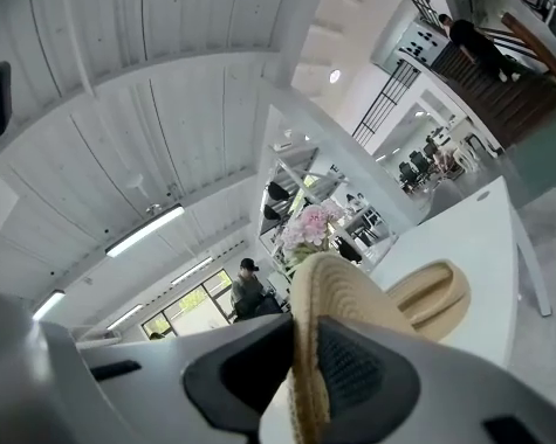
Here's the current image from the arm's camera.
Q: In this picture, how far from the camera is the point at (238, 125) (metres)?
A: 2.16 m
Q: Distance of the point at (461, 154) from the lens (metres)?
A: 1.78 m
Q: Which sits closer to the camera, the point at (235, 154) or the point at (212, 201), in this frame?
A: the point at (235, 154)
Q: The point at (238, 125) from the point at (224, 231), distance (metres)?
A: 2.79 m
